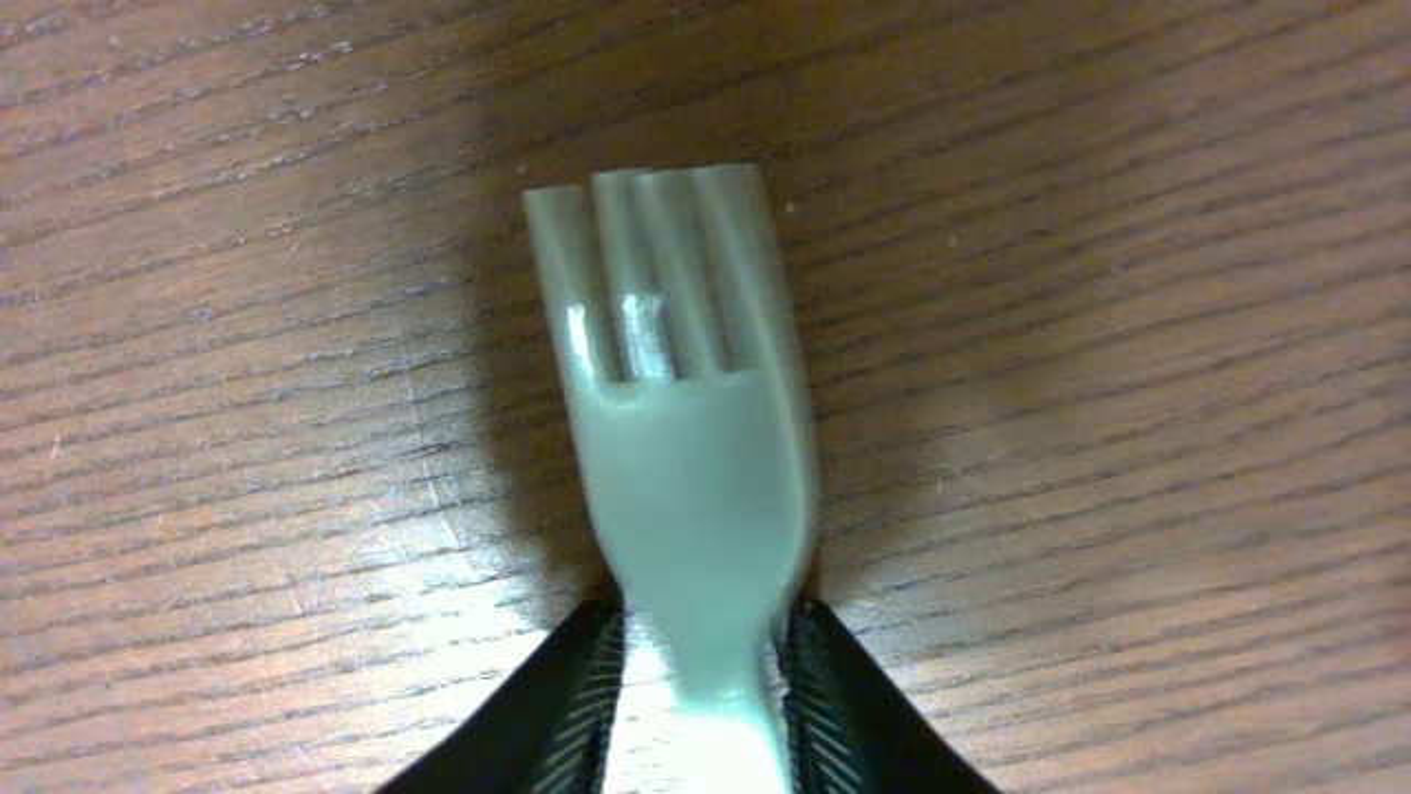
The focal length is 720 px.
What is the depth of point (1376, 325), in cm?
8.1
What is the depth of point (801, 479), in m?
0.085
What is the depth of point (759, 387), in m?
0.080
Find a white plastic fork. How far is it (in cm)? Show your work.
Pixel: (684, 382)
Edge pixels: (590, 504), (812, 457)
Apparent size = √((812 - 590)² + (504 - 457)²) = 227 px
True size ≈ 2.7 cm
Distance from the camera = focal length · true size / apparent size = 720 · 2.7 / 227 = 8.6 cm
